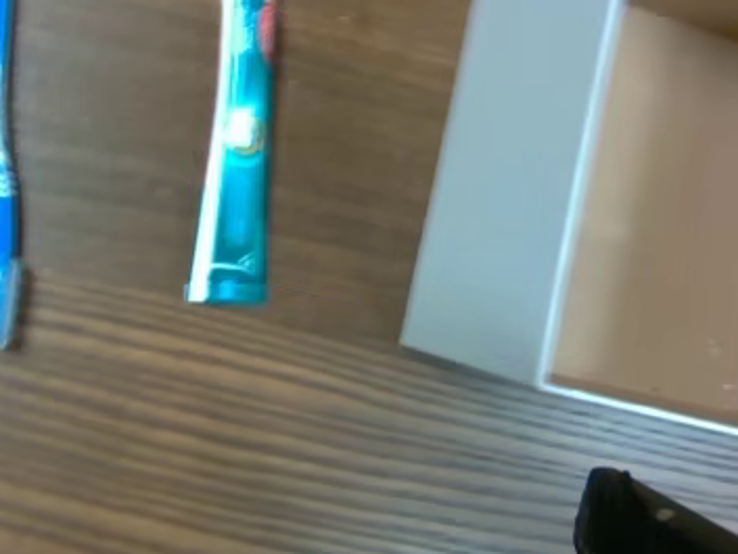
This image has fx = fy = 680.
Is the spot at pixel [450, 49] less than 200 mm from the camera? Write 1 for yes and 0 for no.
0

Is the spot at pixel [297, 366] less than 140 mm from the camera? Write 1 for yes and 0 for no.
0

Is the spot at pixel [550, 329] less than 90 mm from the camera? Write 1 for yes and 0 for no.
0

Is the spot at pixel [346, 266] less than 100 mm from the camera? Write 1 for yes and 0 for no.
0

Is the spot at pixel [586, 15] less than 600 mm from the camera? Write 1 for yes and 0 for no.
1

